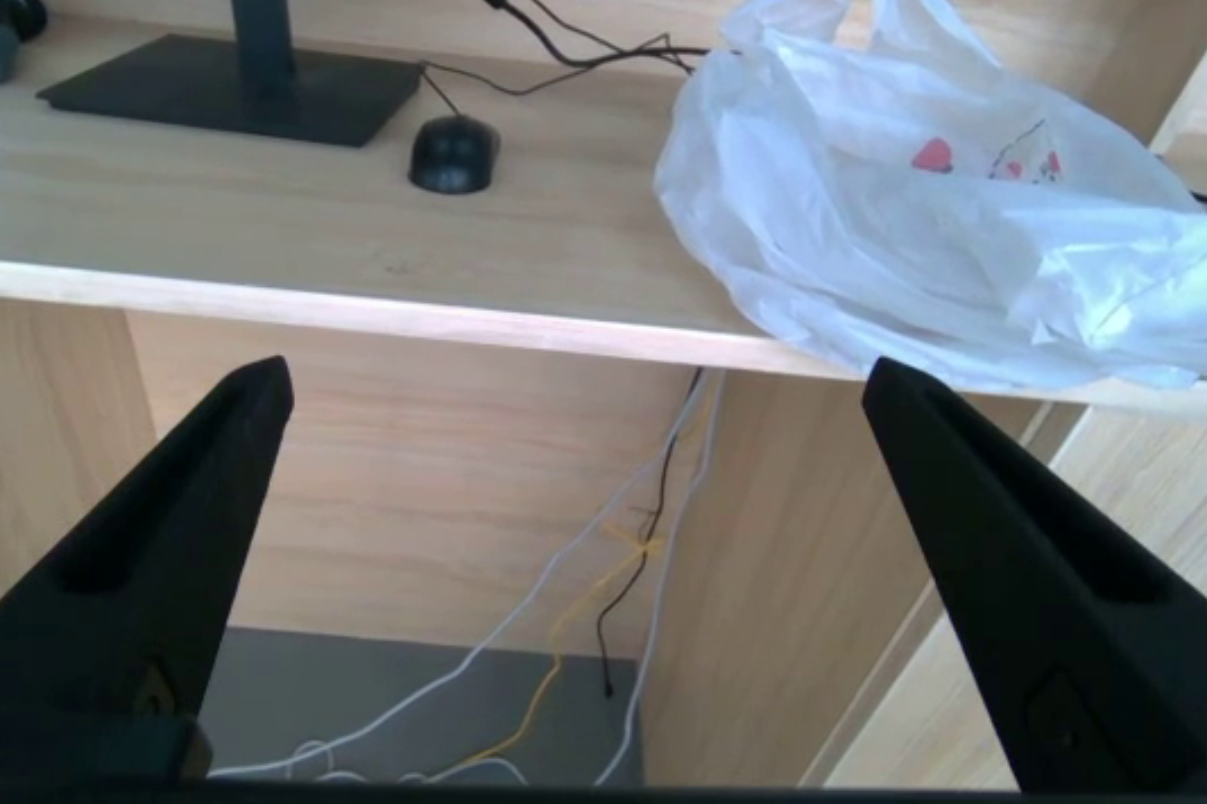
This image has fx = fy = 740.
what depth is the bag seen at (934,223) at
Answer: The bag seen at (934,223) sits about 24.7 centimetres away.
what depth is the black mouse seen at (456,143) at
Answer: The black mouse seen at (456,143) sits about 41.9 centimetres away.
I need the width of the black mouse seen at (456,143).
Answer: Maybe 4.8 centimetres.
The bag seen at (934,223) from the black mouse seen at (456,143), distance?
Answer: Best guess: 26.3 centimetres.
